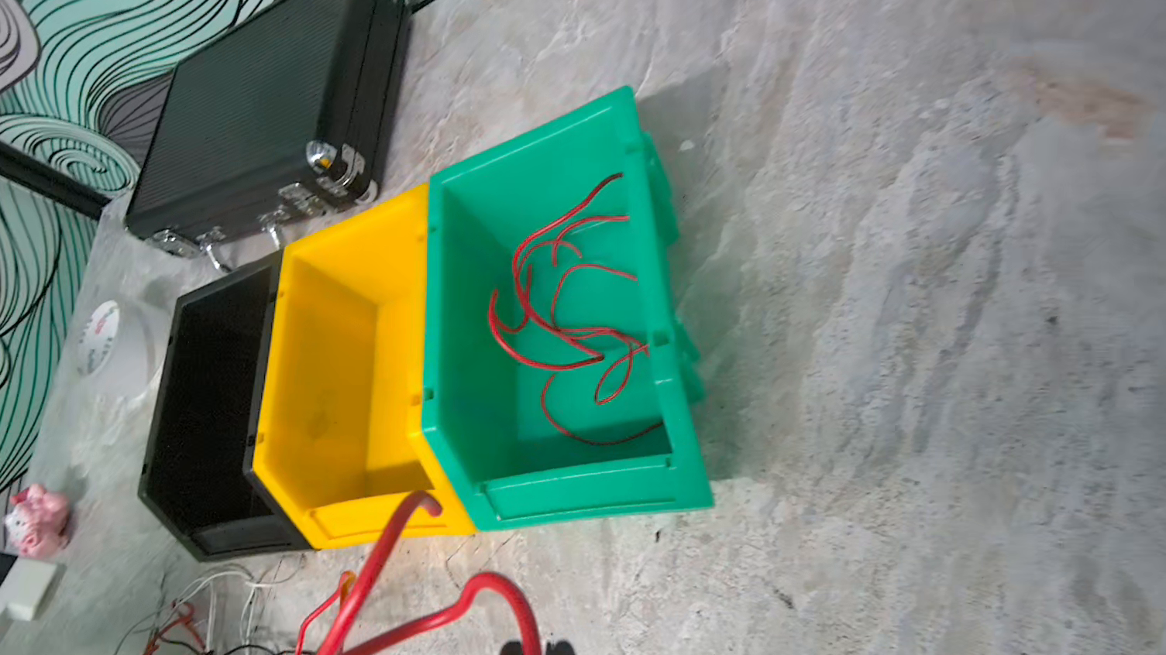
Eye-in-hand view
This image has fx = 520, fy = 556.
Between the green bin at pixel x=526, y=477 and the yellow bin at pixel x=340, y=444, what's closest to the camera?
the green bin
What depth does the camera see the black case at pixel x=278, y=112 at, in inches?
17.1 inches
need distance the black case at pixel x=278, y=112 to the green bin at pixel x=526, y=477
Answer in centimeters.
37.4 centimeters
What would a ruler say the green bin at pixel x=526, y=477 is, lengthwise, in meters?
0.180 meters
